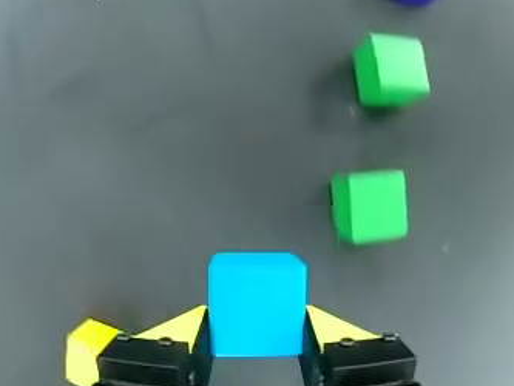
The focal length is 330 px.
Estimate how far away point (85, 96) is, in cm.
16.8
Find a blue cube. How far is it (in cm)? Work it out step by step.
Position in the image: (255, 301)
Opposite edges: (207, 304), (306, 304)
Apparent size = 306 - 207 = 99 px
Actual size ~ 3.1 cm
Depth = focal length * actual size / apparent size = 330 * 3.1 / 99 = 10.3 cm
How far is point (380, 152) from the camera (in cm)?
17.6
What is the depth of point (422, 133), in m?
0.18
